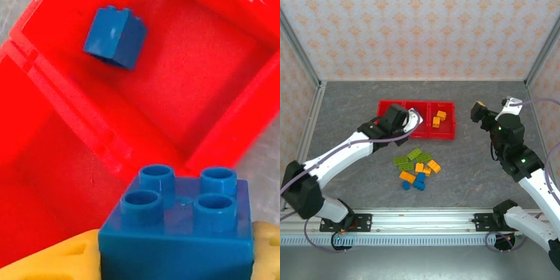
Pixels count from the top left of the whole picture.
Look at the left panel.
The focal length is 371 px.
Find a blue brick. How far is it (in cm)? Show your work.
Pixel: (177, 247)
Opposite edges: (100, 250), (253, 250)
Size in pixels = 253 - 100 = 153 px
Physical size ≈ 3.0 cm
Distance = focal length × physical size / size in pixels = 371 × 3.0 / 153 = 7.3 cm
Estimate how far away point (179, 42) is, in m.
0.297
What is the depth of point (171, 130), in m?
0.285
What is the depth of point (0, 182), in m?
0.309
